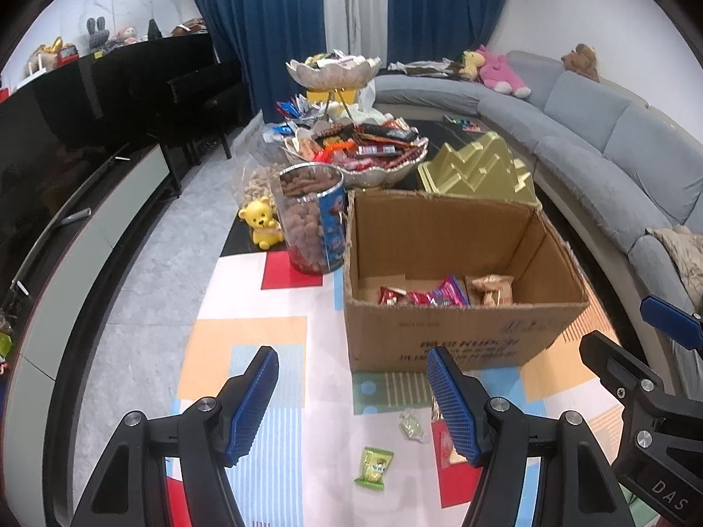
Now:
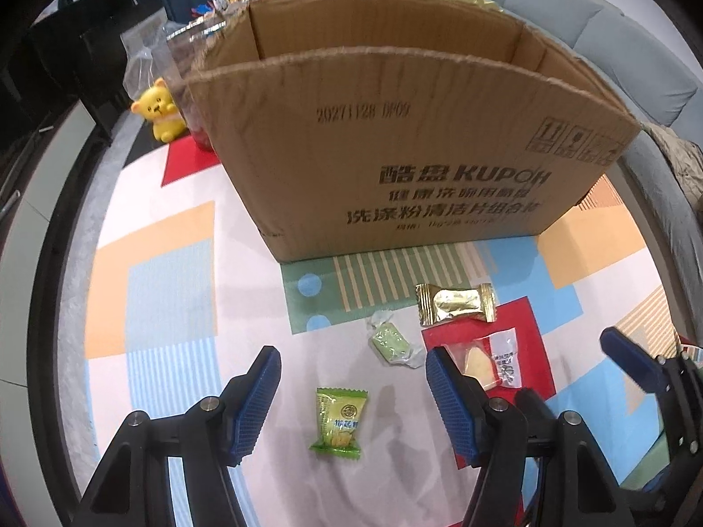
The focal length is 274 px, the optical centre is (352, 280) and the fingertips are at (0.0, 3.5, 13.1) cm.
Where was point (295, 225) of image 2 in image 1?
[368, 356]
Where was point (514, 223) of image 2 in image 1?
[500, 361]
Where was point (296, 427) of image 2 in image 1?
[347, 468]
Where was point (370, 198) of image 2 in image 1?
[414, 351]
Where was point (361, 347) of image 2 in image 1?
[394, 427]
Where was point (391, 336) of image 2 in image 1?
[412, 423]
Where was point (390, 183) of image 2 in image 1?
[425, 347]
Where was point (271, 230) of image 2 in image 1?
[356, 357]
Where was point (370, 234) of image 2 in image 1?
[409, 365]
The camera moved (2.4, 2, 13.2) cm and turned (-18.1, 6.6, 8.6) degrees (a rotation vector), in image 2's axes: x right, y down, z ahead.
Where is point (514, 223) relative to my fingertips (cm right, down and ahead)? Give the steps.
In image 1: (500, 361)
Lens distortion: too large to triangulate
Estimated depth ≈ 17.9 cm
Right of the camera ≈ 12.3 cm
Down from the camera ≈ -4.3 cm
From the fingertips = (right, down, depth) - fingertips = (12.3, -4.3, 17.9) - (0.0, 3.5, 13.1) = (12.3, -7.8, 4.8) cm
Between the fingers? no
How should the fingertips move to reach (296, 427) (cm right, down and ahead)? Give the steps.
In image 1: (347, 468)
Lens distortion: too large to triangulate
Estimated depth ≈ 15.8 cm
Right of the camera ≈ -3.7 cm
Down from the camera ≈ 9.7 cm
From the fingertips = (right, down, depth) - fingertips = (-3.7, 9.7, 15.8) - (0.0, 3.5, 13.1) = (-3.7, 6.2, 2.7) cm
Between the fingers? no
